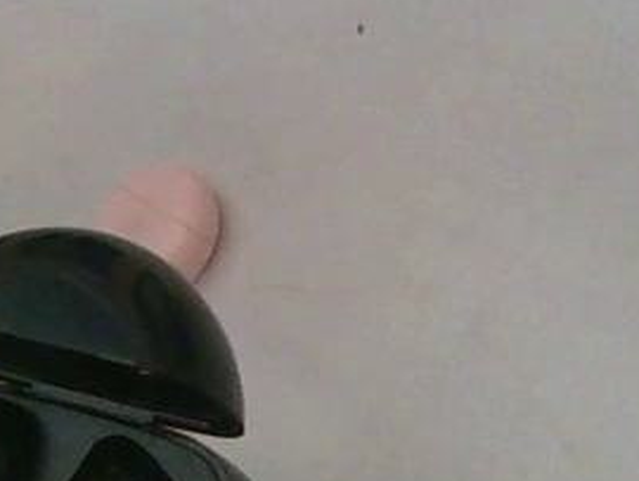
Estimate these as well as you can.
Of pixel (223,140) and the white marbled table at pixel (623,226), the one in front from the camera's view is the white marbled table at pixel (623,226).
